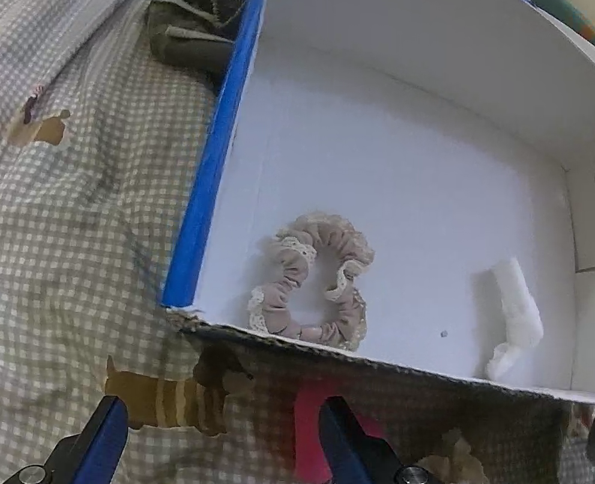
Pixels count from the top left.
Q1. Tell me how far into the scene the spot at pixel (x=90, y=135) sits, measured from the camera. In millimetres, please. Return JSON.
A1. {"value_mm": 210}

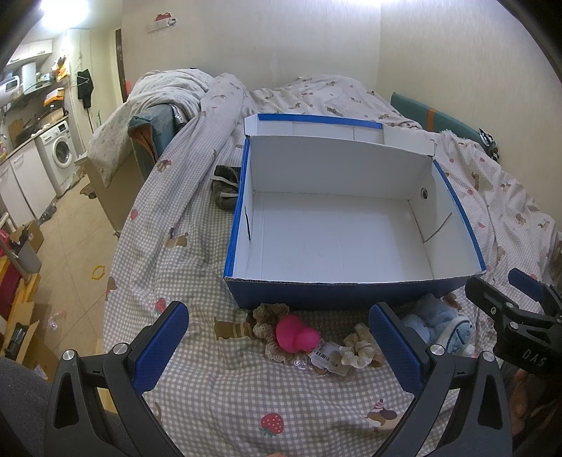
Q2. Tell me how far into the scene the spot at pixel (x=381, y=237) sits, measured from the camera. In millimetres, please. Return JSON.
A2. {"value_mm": 350}

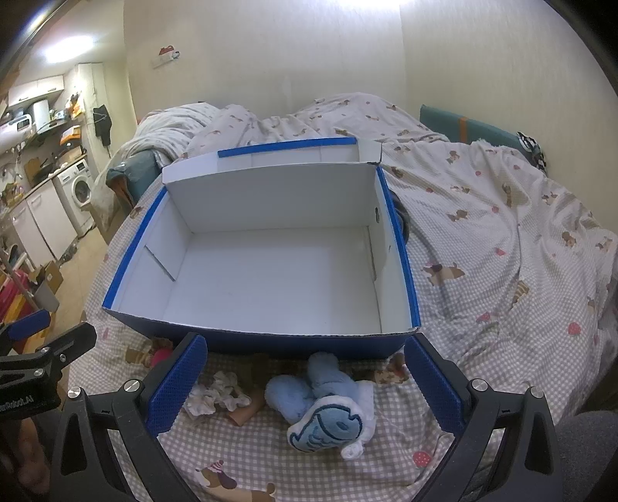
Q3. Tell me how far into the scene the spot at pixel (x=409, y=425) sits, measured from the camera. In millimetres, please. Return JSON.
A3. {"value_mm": 177}

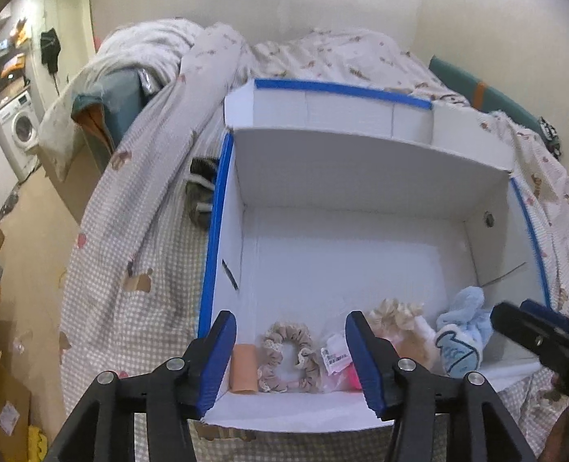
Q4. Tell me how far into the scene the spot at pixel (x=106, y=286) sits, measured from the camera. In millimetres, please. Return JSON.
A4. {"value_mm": 254}

